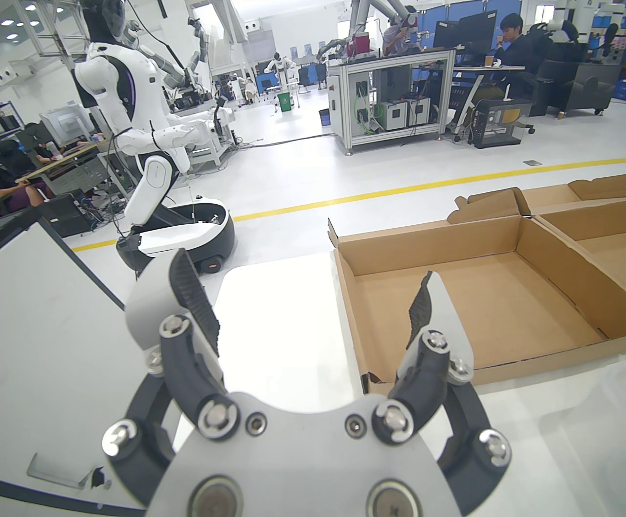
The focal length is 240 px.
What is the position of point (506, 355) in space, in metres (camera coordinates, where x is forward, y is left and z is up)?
(0.268, -0.242, -0.113)

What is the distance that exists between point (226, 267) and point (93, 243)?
175.7 cm

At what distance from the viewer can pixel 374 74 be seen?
2.730 metres

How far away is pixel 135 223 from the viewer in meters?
1.441

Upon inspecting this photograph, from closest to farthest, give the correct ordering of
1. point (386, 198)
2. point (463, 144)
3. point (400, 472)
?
point (400, 472), point (386, 198), point (463, 144)

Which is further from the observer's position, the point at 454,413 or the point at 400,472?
the point at 454,413

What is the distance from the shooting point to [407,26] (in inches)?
95.48

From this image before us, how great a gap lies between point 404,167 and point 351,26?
1.947 meters

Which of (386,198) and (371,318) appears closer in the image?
(371,318)

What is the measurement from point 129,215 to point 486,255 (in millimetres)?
1741

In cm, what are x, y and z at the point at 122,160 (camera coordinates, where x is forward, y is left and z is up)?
(295.3, 240.0, 133.9)

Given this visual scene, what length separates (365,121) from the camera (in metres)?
2.759

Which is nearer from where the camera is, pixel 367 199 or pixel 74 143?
pixel 367 199

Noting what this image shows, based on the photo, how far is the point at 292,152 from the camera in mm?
3371

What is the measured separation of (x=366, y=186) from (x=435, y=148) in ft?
3.770

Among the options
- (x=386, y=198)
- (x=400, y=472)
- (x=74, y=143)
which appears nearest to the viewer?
(x=400, y=472)

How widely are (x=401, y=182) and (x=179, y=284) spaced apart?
2369 mm

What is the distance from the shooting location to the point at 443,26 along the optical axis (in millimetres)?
2380

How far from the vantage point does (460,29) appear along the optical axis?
221.9cm

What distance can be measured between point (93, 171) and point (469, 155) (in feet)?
15.041

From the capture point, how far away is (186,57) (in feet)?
11.802

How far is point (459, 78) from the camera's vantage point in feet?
8.251

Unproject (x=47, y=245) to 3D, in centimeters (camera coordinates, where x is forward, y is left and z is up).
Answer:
(39.0, 46.5, 3.1)
